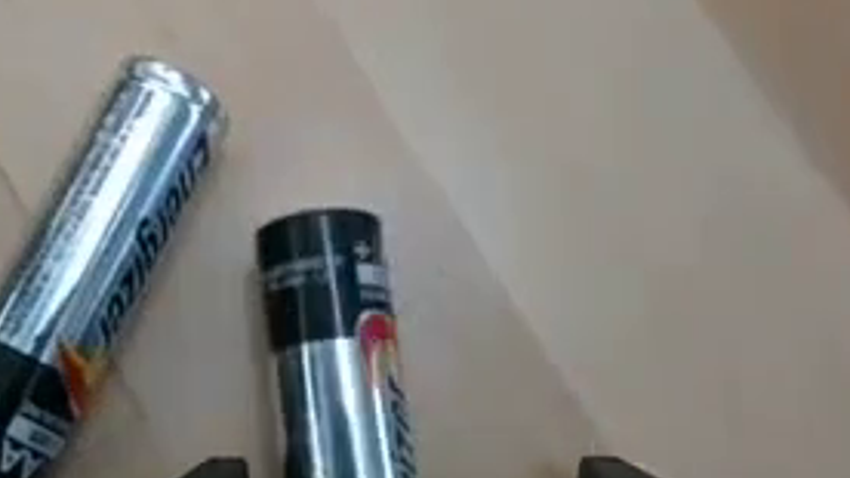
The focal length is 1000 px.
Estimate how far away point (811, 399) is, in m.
0.116
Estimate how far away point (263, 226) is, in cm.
10.9
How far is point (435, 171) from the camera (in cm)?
11.9
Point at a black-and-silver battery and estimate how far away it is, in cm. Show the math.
Pixel: (321, 263)
Edges: (285, 457), (410, 442)
Apparent size = √((410 - 285)² + (457 - 442)²) = 126 px
True size ≈ 1.3 cm
Distance = focal length × true size / apparent size = 1000 × 1.3 / 126 = 10.3 cm
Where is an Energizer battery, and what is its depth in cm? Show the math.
Pixel: (13, 393)
Edges: (24, 254), (131, 315)
Apparent size = √((131 - 24)² + (315 - 254)²) = 123 px
True size ≈ 1.3 cm
Distance = focal length × true size / apparent size = 1000 × 1.3 / 123 = 10.6 cm
